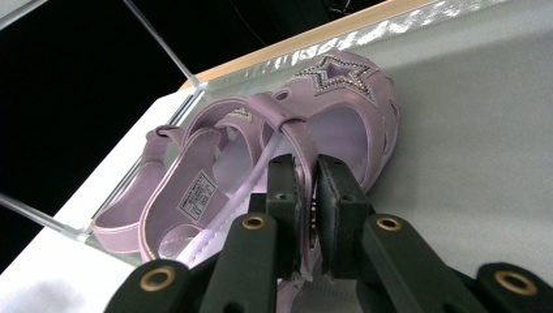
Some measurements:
Would you say the spot at (x=80, y=221) is behind the spot at (x=303, y=50), depth-wise, from the camera's view? True or false?
True
depth from camera for the spot at (x=510, y=153)
Report lengths in centimeters. Number only.
12.8
what depth is the spot at (x=155, y=146) at
Report lengths in centimeters. Number only.
17.9
Which has the lower depth value, the spot at (x=380, y=251) or the spot at (x=308, y=223)?
spot at (x=380, y=251)
How far from the camera would you say the spot at (x=103, y=124) is? Report lengths in centimeters. Number only.
99.2
